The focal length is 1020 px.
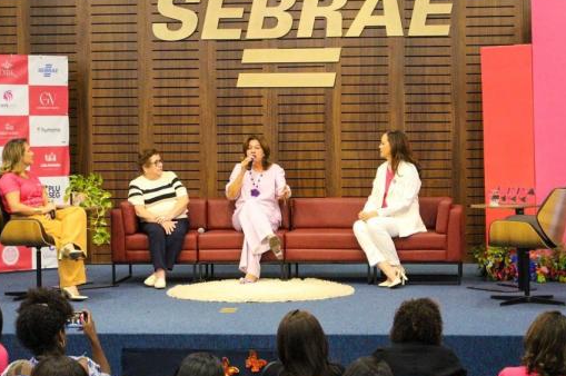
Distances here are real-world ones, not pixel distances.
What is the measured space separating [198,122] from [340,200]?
1.72 meters

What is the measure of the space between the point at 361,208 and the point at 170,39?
2519mm

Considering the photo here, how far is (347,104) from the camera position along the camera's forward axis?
9.50 meters

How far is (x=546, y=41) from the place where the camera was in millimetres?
8368

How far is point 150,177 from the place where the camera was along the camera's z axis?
8537mm

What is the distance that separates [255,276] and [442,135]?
8.01 feet

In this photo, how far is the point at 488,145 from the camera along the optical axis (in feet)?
28.7

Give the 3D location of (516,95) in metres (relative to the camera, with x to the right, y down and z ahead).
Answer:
(1.99, -0.79, 8.62)

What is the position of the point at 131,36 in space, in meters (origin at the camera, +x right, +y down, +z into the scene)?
(-1.44, -1.44, 9.69)

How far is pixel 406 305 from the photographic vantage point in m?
3.88

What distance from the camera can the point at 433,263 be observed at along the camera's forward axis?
322 inches

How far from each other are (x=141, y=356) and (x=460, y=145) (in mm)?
4483

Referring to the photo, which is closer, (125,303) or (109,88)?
(125,303)

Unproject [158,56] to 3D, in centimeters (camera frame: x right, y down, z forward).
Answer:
(-118, -125, 968)

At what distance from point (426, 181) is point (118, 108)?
3009mm

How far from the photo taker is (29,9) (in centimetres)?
980

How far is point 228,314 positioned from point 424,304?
2.93m

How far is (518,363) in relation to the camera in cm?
566

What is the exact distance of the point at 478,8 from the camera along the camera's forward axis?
930cm

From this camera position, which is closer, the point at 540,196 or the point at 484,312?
the point at 484,312
